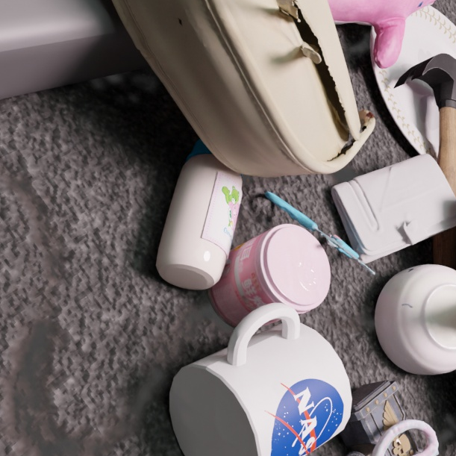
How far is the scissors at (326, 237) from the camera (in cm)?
57.6
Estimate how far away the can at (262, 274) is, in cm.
52.5
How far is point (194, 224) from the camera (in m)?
0.50
